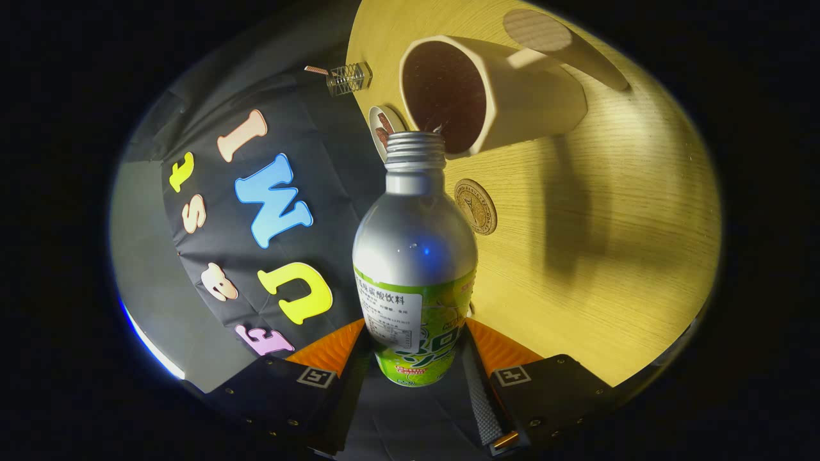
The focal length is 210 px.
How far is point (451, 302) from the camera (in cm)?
9.4
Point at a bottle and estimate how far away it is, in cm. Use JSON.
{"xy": [414, 244], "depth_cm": 8.2}
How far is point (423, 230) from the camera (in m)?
0.083
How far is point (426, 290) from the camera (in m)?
0.086
